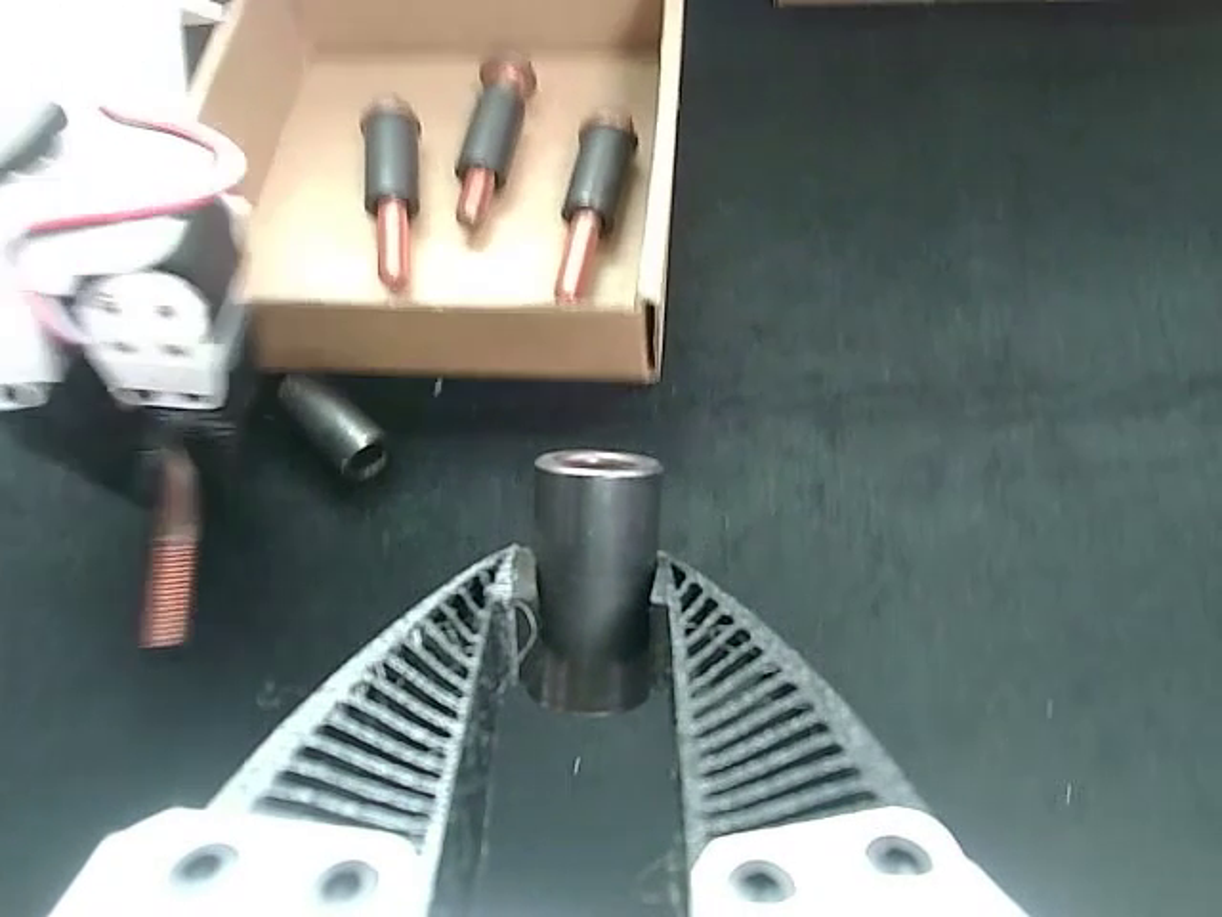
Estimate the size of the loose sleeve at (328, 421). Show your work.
True span ≈ 4.0 cm
Edge pixels: (284, 376), (379, 472)
Span in the image = √((379 − 284)² + (472 − 376)²) = 135 px
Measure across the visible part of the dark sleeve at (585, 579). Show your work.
True span ≈ 1.7 cm
Edge pixels: (537, 577), (652, 584)
Span in the image = √((652 − 537)² + (584 − 577)²) = 115 px
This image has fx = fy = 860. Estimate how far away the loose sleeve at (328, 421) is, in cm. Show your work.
Distance from the camera = focal length × true span / span in the image = 860 × 4.0 / 135 = 25.5 cm
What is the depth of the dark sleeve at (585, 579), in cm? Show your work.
Distance from the camera = focal length × true span / span in the image = 860 × 1.7 / 115 = 12.7 cm
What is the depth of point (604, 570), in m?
0.121
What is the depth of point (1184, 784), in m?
0.201
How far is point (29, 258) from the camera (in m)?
0.163
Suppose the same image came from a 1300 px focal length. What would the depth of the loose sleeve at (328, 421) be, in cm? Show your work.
Distance from the camera = focal length × true span / span in the image = 1300 × 4.0 / 135 = 38.5 cm
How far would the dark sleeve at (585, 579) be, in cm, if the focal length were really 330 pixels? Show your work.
Distance from the camera = focal length × true span / span in the image = 330 × 1.7 / 115 = 4.9 cm
